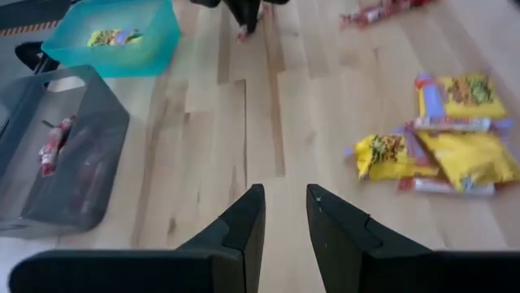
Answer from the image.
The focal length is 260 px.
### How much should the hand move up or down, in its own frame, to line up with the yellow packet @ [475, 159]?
Down 1.3 inches

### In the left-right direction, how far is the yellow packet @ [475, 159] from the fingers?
Right 7.1 inches

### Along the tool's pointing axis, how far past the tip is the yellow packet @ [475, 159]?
4.8 inches

